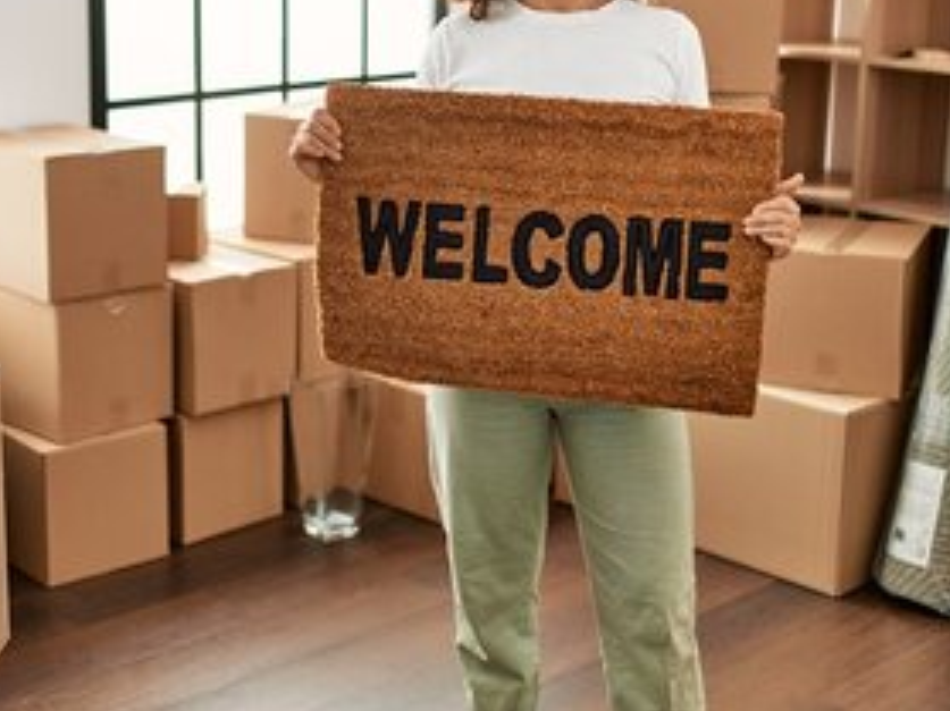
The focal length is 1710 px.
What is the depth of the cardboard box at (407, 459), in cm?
368.2
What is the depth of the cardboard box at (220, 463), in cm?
352.7
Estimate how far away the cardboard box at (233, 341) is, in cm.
346.3
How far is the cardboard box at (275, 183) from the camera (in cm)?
370.7
